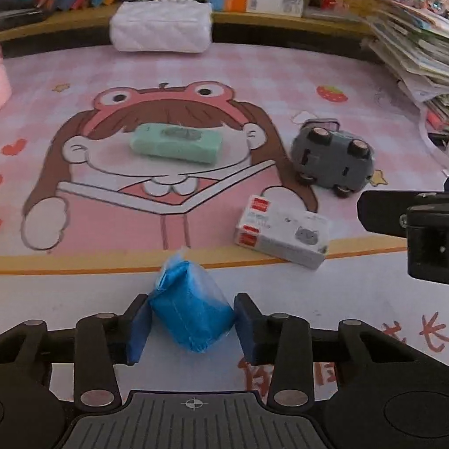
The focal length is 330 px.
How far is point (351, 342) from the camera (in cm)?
8.1
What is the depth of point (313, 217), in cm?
19.2
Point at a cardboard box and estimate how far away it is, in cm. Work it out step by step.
Position in the image: (269, 228)
Opposite edges: (241, 218), (327, 245)
Size in pixels = √((327 - 241)² + (245 - 218)²) = 90 px
Real size ≈ 5.3 cm
Depth = focal length × real size / size in pixels = 330 × 5.3 / 90 = 19.4 cm
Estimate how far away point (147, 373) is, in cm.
14.6
